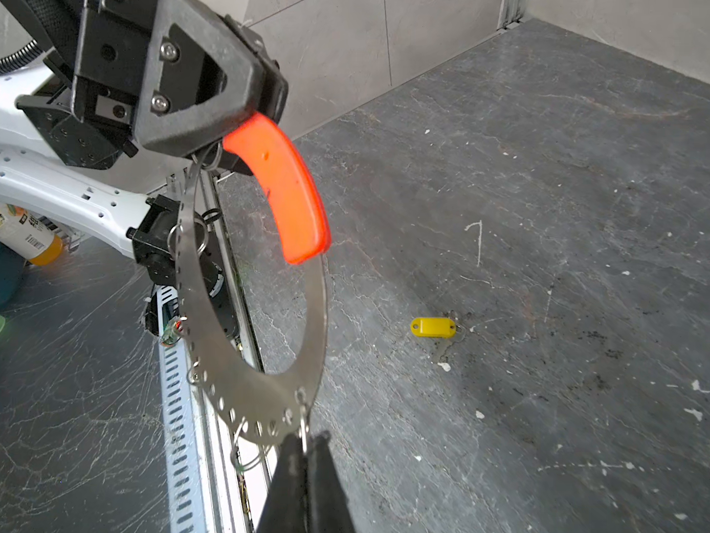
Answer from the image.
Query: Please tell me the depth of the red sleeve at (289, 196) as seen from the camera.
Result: ~111 mm
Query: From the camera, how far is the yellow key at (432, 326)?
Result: ~411 mm
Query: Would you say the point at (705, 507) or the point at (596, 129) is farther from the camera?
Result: the point at (596, 129)
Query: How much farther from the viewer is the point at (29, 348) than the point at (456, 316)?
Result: ~75 mm
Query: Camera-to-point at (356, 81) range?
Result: ~733 mm
